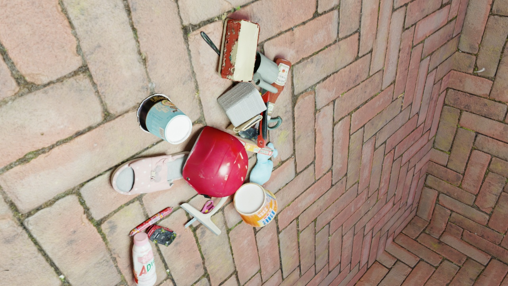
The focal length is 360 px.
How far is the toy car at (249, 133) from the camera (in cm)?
124.4
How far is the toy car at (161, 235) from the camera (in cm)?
114.1
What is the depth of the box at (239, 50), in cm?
102.7
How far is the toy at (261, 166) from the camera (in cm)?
137.0
